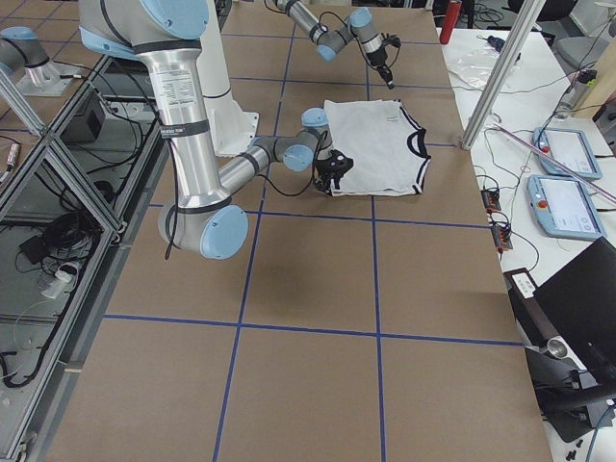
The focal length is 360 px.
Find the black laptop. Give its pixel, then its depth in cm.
(579, 300), 86.6 cm
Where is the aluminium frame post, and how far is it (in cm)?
(528, 15), 101.4 cm
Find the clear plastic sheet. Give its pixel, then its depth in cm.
(475, 64), 197.2 cm
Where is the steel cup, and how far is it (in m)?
(557, 346), 1.053 m
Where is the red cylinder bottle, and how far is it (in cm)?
(451, 16), 198.1 cm
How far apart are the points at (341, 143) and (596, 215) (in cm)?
100.7
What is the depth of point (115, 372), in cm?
94.8
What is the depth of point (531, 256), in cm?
126.6
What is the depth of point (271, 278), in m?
1.107
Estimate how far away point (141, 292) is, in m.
1.080
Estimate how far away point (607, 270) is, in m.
0.781
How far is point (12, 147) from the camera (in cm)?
145.0
